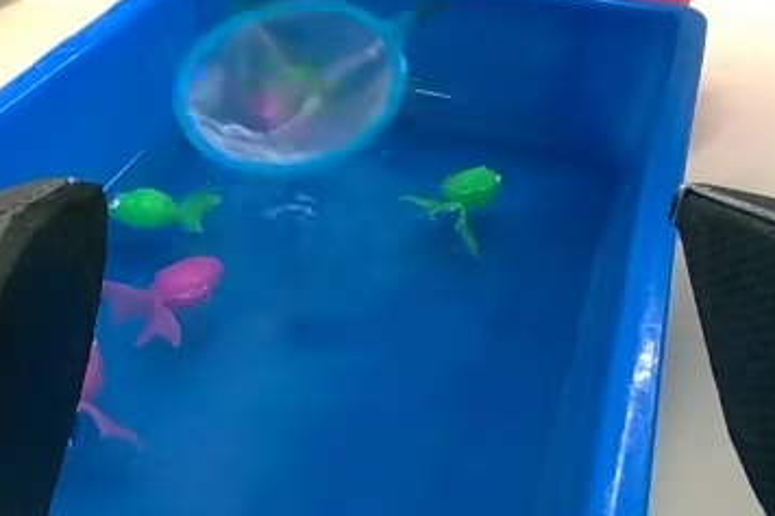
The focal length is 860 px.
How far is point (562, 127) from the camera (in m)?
0.326
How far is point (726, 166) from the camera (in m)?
0.363
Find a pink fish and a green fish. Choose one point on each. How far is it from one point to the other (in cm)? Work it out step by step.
Pink fish: pixel (183, 286), depth ~ 27.2 cm
Green fish: pixel (473, 188), depth ~ 30.6 cm
Difference across the image ~ 10.3 cm
Depth difference = 30.6 - 27.2 = 3.4 cm
Total distance = sqrt(difference across the image**2 + depth difference**2) = sqrt(10.3**2 + 3.4**2) = 10.8 cm
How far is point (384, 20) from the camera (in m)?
0.328
